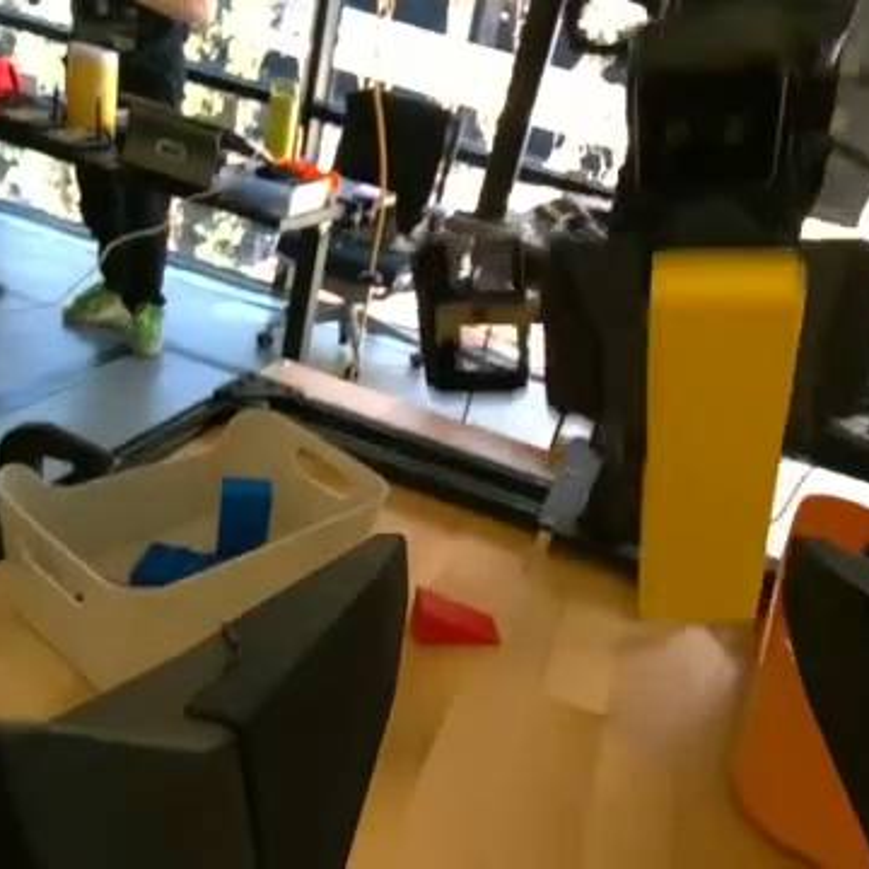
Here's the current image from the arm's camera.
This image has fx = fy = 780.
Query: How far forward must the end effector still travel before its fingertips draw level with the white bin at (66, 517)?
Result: 31.7 cm.
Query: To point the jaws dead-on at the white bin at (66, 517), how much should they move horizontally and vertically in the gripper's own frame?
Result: Left by 27.9 cm, down by 14.3 cm.
